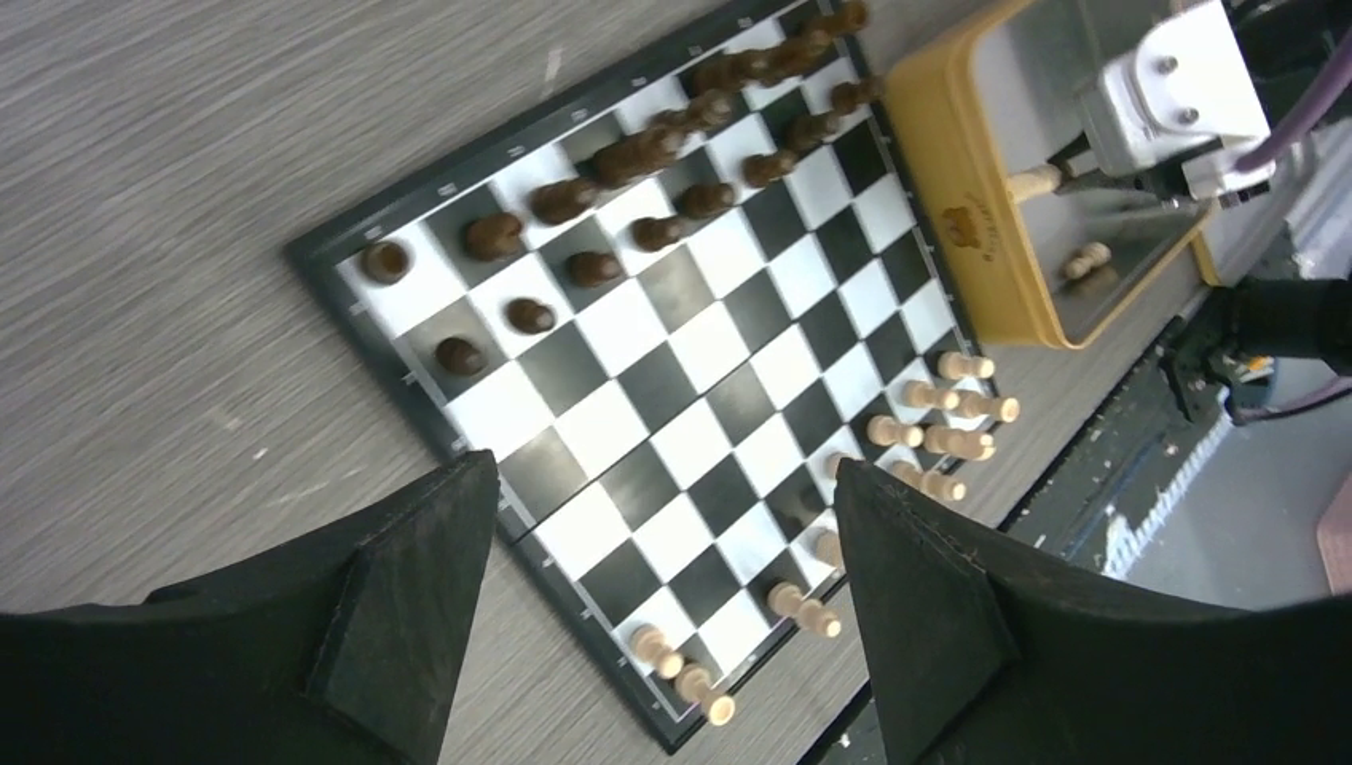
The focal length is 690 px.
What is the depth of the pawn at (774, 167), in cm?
31.2
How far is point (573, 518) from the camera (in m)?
0.299
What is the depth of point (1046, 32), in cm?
43.0
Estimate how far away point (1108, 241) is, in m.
0.477
